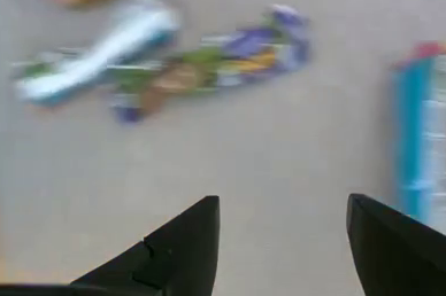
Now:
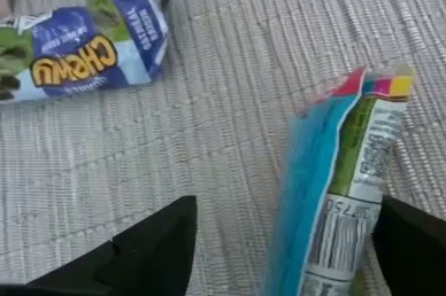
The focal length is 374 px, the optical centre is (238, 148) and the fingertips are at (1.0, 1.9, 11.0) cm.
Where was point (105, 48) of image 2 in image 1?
[271, 49]
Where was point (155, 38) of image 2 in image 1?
[303, 41]
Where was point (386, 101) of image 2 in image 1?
out of view
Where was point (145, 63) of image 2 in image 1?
[296, 57]
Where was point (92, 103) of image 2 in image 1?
[260, 85]
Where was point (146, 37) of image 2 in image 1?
[298, 41]
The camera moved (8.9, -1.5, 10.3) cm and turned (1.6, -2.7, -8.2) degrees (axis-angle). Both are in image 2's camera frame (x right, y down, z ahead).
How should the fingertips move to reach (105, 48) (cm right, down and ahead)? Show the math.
Same point in image 1: (271, 49)
Lens distortion: small
Without the rotation = (271, 49) rotated by (-1.6, 2.7, 8.2) degrees = (302, 66)
Disparity in x = 302 - 105 = 197 px
Pixels from centre = 302 - 238 = 64 px
Depth = (focal length × move right - pixels from centre × move ahead) / disparity = (374 × 8.9 - 64 × 10.3) / 197 = (3328.6 - 659.2) / 197 = 2669.4 / 197 = 13.6 cm
Right of the camera = (x - centre x) × depth / focal length = (105 - 238) × 13.6 / 374 = -4.8 cm
Down from the camera = (y - centre y) × depth / focal length = (48 - 148) × 13.6 / 374 = -3.6 cm
Offset = (right, down, depth) - fingertips = (-4.8, -3.6, 13.6) - (1.0, 1.9, 11.0) = (-5.8, -5.5, 2.6) cm
Would closing now pinch that exact spot? no
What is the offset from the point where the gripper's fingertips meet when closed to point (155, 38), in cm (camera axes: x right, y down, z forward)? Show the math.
Same point in image 1: (303, 41)
Lens distortion: small
Without the rotation = (303, 41) rotated by (-1.6, 2.7, 8.2) degrees = (335, 63)
Disparity in x = 335 - 155 = 180 px
Pixels from centre = 335 - 238 = 97 px
Depth = (focal length × move right - pixels from centre × move ahead) / disparity = (374 × 8.9 - 97 × 10.3) / 180 = (3328.6 - 999.1) / 180 = 2329.5 / 180 = 12.9 cm
Right of the camera = (x - centre x) × depth / focal length = (155 - 238) × 12.9 / 374 = -2.9 cm
Down from the camera = (y - centre y) × depth / focal length = (38 - 148) × 12.9 / 374 = -3.8 cm
Offset = (right, down, depth) - fingertips = (-2.9, -3.8, 12.9) - (1.0, 1.9, 11.0) = (-3.9, -5.7, 1.9) cm
Would closing now pinch that exact spot? no
